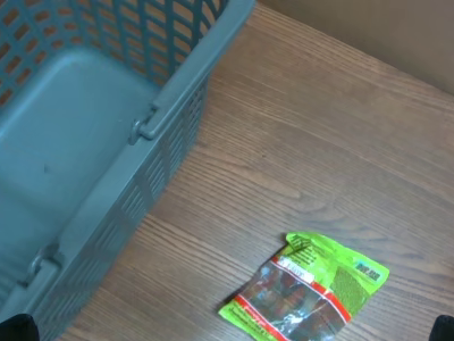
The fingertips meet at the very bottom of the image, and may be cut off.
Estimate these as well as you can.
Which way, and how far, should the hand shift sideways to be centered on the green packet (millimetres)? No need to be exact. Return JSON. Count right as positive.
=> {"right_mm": 101}
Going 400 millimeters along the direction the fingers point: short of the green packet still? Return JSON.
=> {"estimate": false}
